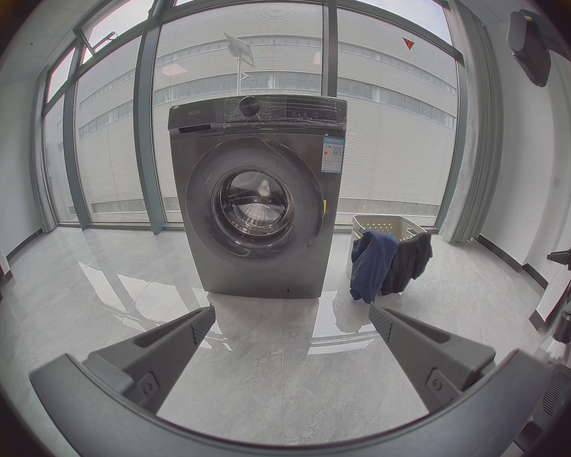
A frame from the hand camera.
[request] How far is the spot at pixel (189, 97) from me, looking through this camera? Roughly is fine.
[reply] about 94 cm
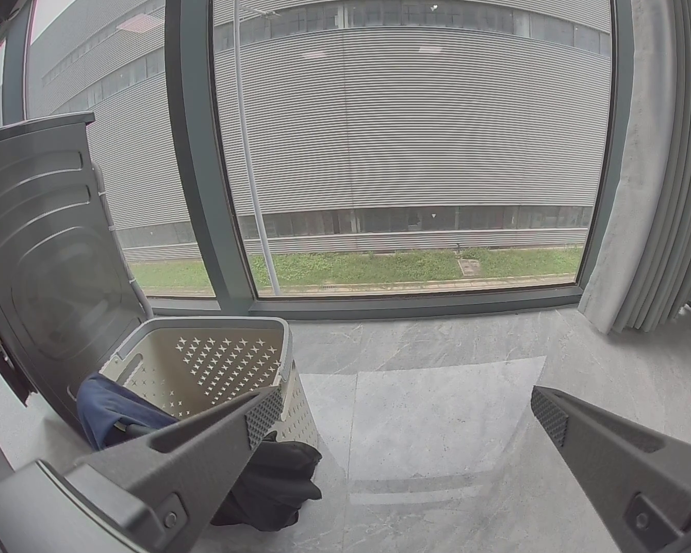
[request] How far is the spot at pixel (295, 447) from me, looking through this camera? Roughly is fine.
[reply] about 35 cm
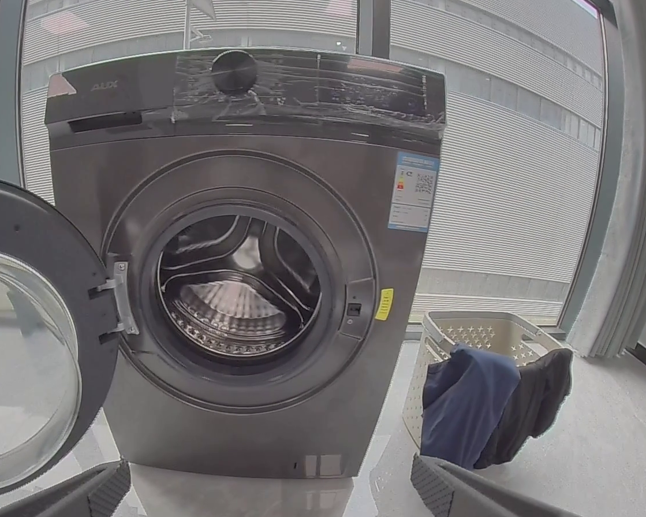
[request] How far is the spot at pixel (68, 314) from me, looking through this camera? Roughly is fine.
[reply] about 32 cm
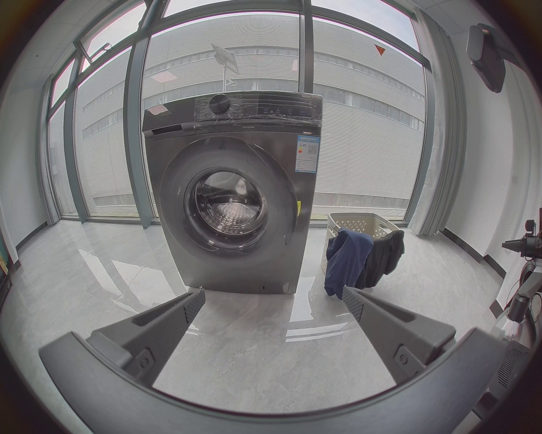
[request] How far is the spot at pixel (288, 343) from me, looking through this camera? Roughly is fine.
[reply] about 47 cm
